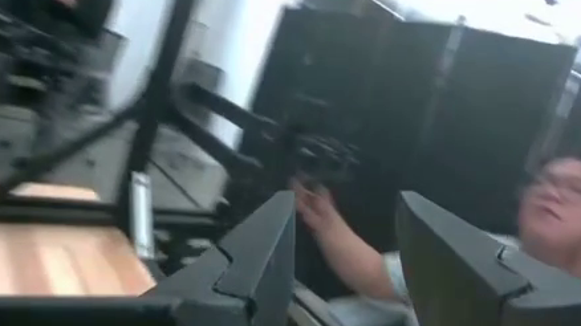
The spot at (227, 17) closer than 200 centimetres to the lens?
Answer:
nope
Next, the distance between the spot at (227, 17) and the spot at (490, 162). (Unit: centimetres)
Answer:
Around 343 centimetres.
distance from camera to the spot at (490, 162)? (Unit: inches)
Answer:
Depth: 71 inches.
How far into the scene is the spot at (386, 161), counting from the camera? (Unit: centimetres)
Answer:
I'd say 221 centimetres.
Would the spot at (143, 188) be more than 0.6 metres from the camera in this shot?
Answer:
yep
